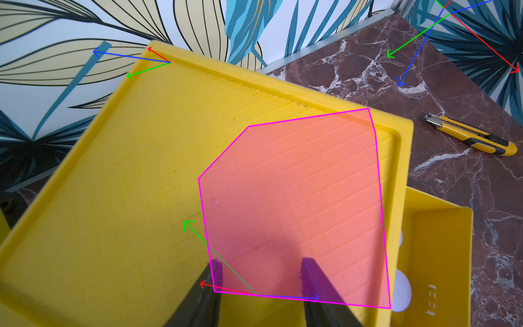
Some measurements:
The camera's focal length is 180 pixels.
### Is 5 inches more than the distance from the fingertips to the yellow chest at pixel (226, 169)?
yes

